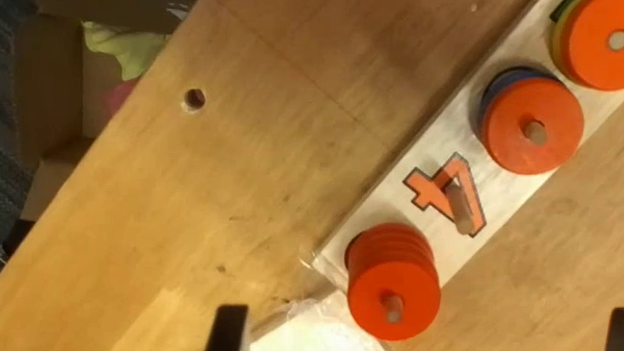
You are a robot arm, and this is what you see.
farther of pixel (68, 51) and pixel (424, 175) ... pixel (68, 51)
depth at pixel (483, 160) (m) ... 0.282
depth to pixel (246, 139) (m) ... 0.301
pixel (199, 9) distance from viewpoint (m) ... 0.286
